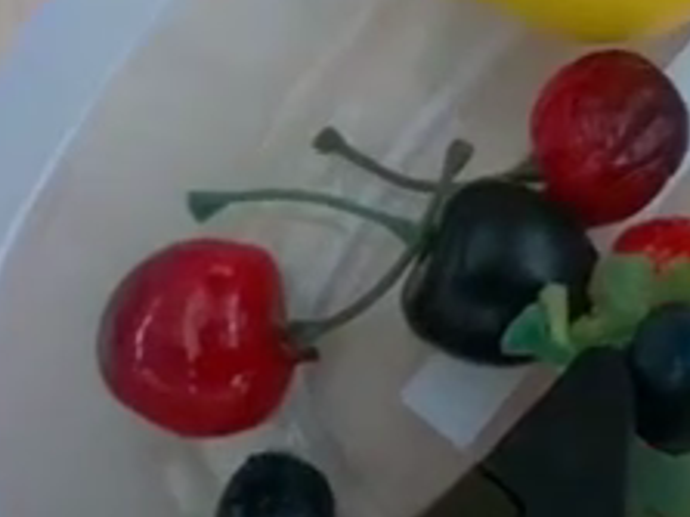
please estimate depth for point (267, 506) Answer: 134 mm
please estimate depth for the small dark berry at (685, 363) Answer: 95 mm
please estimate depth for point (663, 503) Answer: 112 mm
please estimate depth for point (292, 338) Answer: 135 mm
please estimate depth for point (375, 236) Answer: 157 mm
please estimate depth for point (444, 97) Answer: 159 mm
